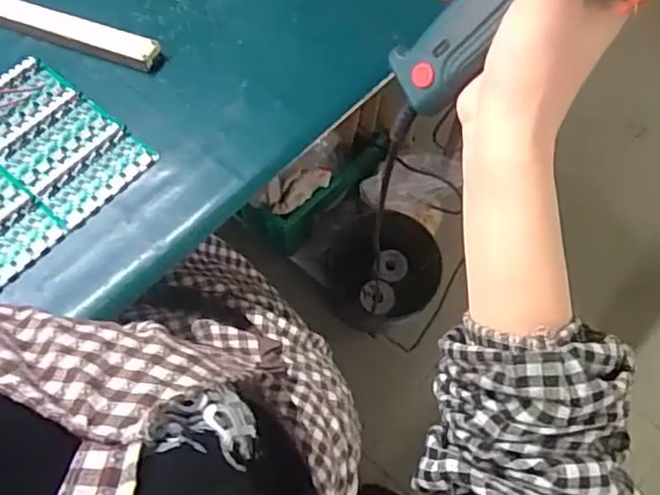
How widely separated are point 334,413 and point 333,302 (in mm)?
691

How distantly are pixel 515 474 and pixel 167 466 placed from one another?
0.547 feet

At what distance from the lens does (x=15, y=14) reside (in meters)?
0.616

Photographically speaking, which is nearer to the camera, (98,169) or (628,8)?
(628,8)

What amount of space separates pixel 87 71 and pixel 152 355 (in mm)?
416

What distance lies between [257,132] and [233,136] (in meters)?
0.023

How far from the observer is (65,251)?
51.8 cm

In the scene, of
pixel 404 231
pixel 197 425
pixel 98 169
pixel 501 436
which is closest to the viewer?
pixel 197 425

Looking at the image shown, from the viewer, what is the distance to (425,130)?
1323 mm

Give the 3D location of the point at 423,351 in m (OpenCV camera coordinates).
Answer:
(0.172, 0.192, 1.161)

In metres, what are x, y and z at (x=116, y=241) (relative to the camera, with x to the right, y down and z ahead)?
(-0.180, -0.005, 0.522)

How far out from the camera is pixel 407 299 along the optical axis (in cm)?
117.3

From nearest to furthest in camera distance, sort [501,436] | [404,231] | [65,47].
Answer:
[501,436]
[65,47]
[404,231]

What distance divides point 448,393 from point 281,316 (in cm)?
29.0

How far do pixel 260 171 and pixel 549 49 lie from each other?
337 mm

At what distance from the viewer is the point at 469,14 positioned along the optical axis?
29.5cm

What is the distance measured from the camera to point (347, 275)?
3.934ft

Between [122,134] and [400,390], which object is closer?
[122,134]

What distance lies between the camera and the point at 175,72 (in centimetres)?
61.3

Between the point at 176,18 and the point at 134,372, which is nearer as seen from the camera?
the point at 134,372

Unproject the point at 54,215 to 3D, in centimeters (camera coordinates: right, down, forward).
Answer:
(-23.6, -2.7, 53.1)

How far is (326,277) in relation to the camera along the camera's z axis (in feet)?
3.967

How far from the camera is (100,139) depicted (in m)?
0.562
